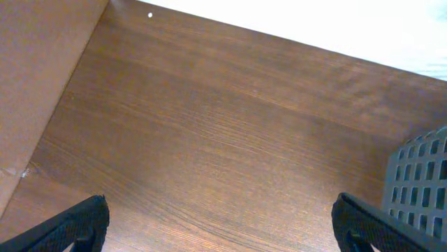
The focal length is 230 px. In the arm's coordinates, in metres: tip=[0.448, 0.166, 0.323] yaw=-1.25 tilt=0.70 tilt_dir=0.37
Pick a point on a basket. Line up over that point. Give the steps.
Basket: at (419, 175)
Where the gripper would land: (230, 189)
Error right in the picture ≈ 0.265 m
Error up in the picture ≈ 0.020 m
Picture right, in the arm's axes = (cos(yaw), sin(yaw)) = (cos(-1.25), sin(-1.25)) = (0.315, -0.949)
Picture up, in the arm's axes = (-sin(yaw), cos(yaw)) = (0.949, 0.315)
Move = error right × picture right + error up × picture up = 0.265 × (0.315, -0.949) + 0.020 × (0.949, 0.315) = (0.102, -0.245) m
New position = tip + move = (0.448, 0.166) + (0.102, -0.245) = (0.550, -0.079) m
Distance to move = √(0.102² + (-0.245)²) = 0.265 m
Lined up to begin with (within 0.02 m)? 0.265 ≥ 0.02, so no
